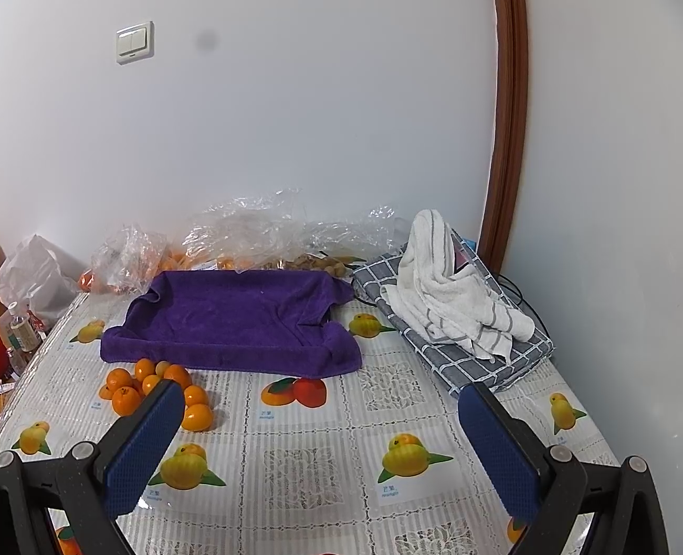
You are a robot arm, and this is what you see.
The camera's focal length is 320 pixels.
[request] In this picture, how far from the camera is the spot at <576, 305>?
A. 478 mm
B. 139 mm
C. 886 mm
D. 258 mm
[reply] A.
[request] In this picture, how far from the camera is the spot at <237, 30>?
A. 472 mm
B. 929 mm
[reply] A.
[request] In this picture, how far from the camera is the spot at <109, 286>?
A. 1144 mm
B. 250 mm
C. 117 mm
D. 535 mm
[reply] D.
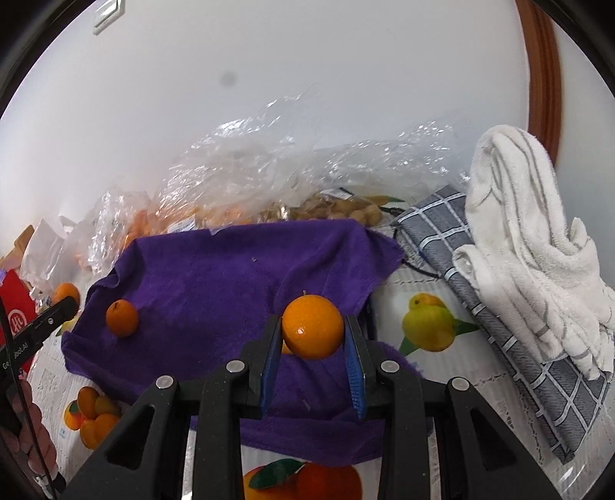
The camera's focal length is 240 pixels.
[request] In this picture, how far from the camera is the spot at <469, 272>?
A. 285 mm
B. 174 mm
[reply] B.
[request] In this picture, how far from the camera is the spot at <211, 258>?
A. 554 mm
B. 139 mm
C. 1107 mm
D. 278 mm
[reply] D.
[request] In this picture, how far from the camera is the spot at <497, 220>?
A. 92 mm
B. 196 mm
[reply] B.
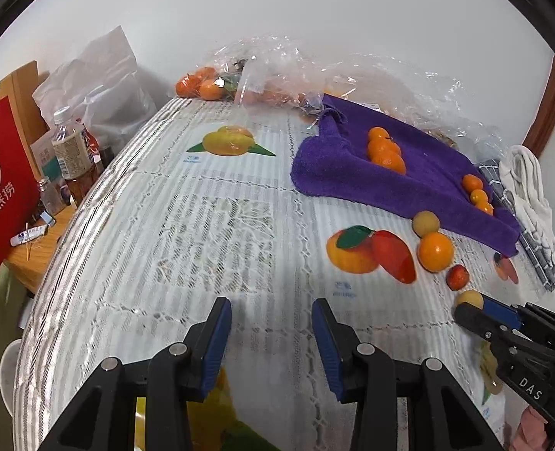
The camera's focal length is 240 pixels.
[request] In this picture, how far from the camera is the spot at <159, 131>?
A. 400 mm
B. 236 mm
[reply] B.
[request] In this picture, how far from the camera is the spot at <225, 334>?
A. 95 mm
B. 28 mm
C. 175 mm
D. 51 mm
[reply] A.
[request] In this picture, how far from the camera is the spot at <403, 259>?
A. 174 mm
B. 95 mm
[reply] A.
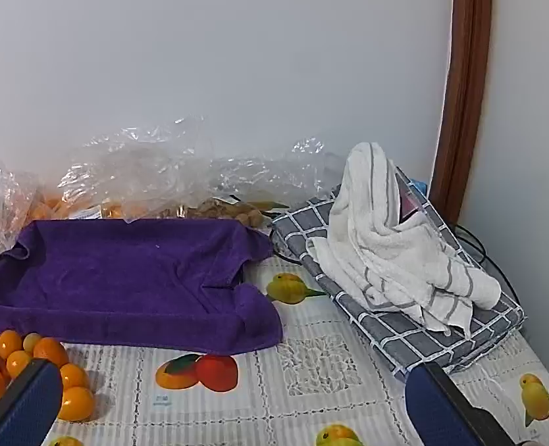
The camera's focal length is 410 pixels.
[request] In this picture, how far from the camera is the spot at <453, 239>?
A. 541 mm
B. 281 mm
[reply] A.
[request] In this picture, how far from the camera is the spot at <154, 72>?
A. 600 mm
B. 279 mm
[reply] A.
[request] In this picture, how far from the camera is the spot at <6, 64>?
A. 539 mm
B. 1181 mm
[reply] A.
